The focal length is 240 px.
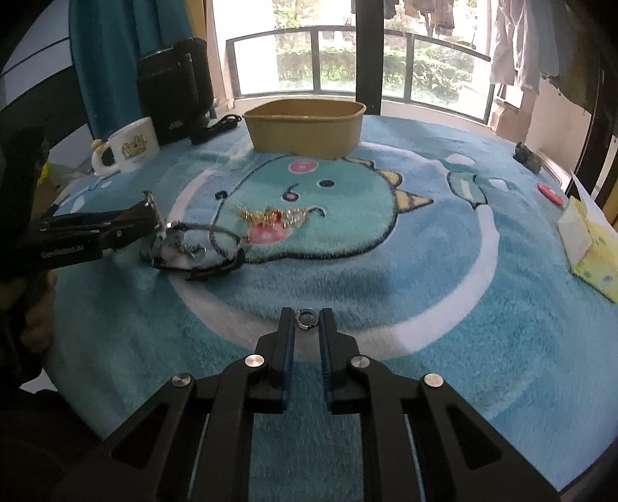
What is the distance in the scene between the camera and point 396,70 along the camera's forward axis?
1311 mm

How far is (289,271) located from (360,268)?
0.049 meters

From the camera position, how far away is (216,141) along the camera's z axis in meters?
0.363

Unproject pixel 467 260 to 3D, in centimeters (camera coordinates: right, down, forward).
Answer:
(12.4, 0.4, 15.3)

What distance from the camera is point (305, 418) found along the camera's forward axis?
97 mm

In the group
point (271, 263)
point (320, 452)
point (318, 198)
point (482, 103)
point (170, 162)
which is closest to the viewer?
point (320, 452)

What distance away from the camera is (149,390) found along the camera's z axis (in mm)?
103

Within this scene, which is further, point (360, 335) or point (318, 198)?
point (318, 198)

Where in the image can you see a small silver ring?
[306, 319]

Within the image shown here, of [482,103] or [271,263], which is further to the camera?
[482,103]

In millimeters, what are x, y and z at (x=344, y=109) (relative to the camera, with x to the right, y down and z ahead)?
(56, -219, 303)

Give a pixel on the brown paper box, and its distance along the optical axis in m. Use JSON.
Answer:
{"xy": [304, 128], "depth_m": 0.250}

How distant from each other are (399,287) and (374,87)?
53.5cm

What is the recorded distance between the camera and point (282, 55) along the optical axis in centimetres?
140.7

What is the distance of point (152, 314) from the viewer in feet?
0.458

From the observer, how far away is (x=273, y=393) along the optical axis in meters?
0.067

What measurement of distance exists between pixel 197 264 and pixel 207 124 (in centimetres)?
43.5

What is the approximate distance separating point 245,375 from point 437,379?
65 mm

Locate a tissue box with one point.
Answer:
[591, 243]

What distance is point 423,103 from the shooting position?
4.758ft
